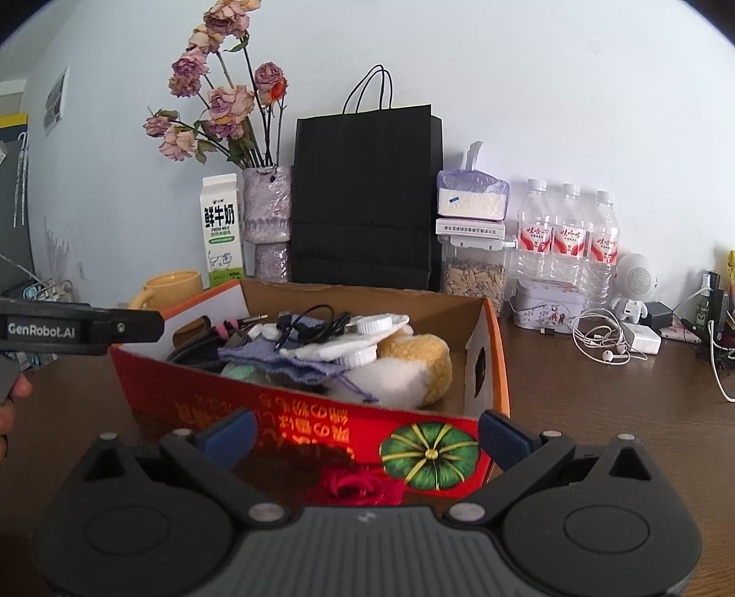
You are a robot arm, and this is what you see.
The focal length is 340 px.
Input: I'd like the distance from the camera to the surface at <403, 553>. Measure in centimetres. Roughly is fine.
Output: about 5 centimetres
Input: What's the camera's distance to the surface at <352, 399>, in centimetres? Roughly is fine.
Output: about 24 centimetres
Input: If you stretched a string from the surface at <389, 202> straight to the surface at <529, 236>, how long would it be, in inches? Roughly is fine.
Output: about 9 inches
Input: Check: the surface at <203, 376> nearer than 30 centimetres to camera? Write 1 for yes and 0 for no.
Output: 1
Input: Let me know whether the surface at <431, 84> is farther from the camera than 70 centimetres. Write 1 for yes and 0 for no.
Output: 0
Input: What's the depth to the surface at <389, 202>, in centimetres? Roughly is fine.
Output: about 51 centimetres
